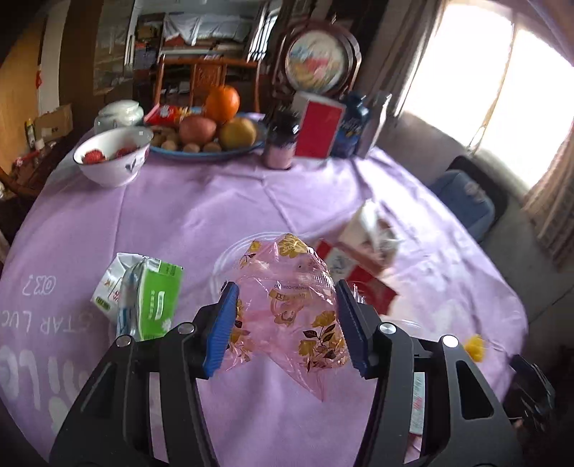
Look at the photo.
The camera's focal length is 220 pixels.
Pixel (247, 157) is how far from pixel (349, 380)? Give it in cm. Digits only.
40.5
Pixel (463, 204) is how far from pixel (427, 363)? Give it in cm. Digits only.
118.5
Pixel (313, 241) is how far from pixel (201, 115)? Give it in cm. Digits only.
33.8
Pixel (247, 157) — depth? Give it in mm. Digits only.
419
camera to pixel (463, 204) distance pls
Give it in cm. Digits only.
86.7
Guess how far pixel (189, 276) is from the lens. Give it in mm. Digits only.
212
